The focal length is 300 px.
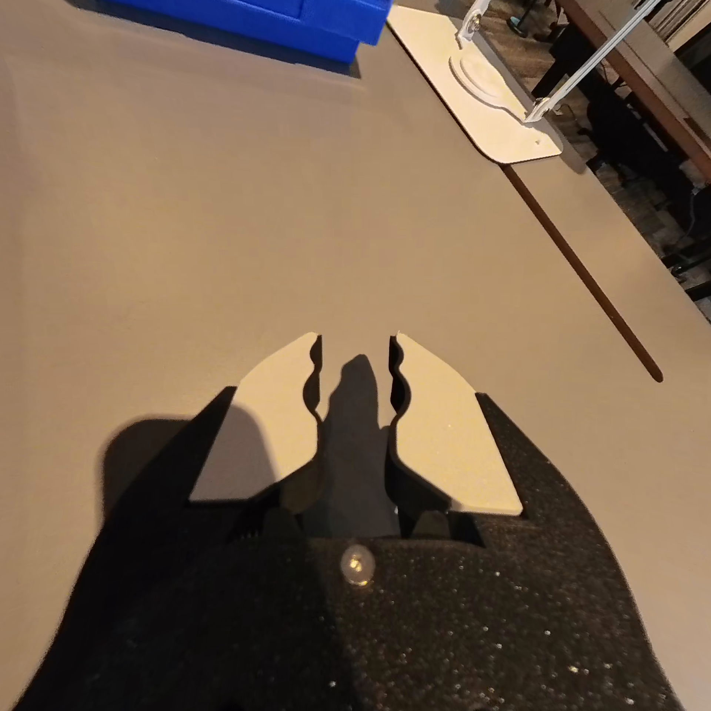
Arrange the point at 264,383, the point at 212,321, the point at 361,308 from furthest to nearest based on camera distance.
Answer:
the point at 361,308 > the point at 212,321 > the point at 264,383

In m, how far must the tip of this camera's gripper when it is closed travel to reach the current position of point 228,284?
0.076

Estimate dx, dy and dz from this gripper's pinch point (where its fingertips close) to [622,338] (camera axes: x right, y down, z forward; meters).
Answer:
(0.250, -0.005, 0.135)

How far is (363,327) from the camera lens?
0.182 metres

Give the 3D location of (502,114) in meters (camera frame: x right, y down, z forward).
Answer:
(0.167, -0.274, 0.339)

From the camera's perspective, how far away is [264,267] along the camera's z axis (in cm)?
17.2

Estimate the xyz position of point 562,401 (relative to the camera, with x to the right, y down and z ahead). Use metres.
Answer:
(0.154, 0.034, 0.222)

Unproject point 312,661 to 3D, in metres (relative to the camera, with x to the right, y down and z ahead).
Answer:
(-0.006, 0.040, 0.039)

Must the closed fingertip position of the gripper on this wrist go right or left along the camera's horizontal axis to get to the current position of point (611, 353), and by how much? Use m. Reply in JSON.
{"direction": "right", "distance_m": 0.227}

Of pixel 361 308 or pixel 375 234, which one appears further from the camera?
pixel 375 234

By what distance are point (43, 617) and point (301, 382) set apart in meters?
0.117

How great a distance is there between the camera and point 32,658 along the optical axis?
0.312 ft

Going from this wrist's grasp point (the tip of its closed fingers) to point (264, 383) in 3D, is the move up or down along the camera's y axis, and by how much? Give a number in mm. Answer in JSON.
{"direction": "down", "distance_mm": 19}

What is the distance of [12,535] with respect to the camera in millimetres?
103

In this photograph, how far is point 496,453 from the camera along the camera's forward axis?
0.072 meters

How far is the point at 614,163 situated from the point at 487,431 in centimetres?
229.8

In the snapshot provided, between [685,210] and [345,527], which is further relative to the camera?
[685,210]

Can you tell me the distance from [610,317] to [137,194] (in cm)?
38.4

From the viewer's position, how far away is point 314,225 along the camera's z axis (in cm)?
19.6

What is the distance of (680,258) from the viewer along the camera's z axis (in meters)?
1.317

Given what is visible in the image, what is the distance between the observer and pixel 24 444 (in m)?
0.112

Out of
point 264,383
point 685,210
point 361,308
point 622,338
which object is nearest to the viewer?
point 264,383

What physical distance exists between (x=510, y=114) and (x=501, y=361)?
320mm

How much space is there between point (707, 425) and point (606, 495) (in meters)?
0.175

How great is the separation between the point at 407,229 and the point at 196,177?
14.2 cm

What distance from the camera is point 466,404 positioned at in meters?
0.086

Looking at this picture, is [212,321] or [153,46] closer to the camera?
[212,321]
